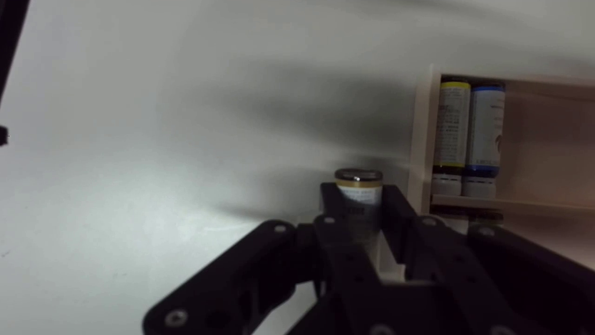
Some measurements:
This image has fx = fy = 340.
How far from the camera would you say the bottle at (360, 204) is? ~15.7 centimetres
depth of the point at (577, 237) ~24.6 centimetres
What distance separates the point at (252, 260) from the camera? ~10.2 centimetres
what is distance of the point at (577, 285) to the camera ~9.4 centimetres
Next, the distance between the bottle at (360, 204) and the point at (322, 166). ~8.9 centimetres
